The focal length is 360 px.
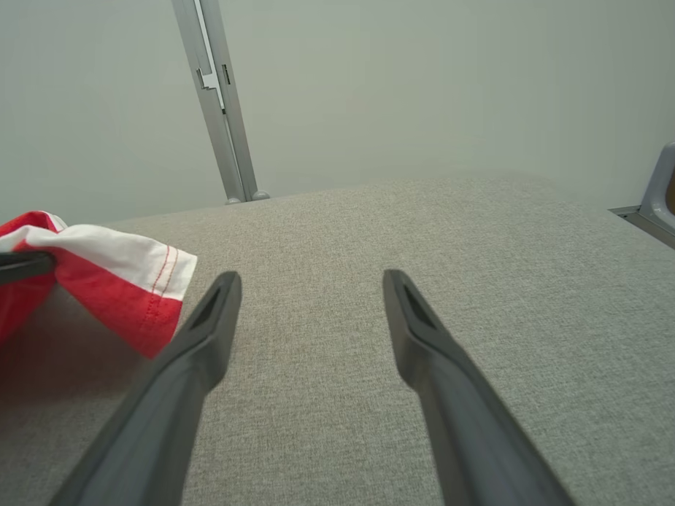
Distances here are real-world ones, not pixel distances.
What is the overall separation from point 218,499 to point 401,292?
14.8 centimetres

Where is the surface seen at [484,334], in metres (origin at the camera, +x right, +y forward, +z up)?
(0.092, 0.237, -0.051)

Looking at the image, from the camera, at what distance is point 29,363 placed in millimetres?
227

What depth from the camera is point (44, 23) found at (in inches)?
20.83

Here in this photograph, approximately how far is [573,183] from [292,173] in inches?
25.02

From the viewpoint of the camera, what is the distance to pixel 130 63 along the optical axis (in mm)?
586

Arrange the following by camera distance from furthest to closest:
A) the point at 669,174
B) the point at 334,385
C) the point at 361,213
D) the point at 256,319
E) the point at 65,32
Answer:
the point at 669,174 → the point at 65,32 → the point at 361,213 → the point at 256,319 → the point at 334,385

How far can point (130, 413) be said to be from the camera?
58 millimetres

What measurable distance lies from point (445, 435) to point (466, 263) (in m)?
0.247

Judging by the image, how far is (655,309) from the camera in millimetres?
253

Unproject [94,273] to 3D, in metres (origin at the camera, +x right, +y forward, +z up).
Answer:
(-0.115, 0.159, -0.010)

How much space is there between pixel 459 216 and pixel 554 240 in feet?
0.267

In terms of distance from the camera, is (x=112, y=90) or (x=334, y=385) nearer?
(x=334, y=385)

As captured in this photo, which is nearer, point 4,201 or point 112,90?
point 112,90

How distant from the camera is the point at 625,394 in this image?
0.666 ft

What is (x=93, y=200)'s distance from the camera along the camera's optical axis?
0.702m

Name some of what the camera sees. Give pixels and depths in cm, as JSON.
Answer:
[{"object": "grey metal post", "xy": [209, 95], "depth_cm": 64.2}]

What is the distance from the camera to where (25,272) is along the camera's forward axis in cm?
13.9
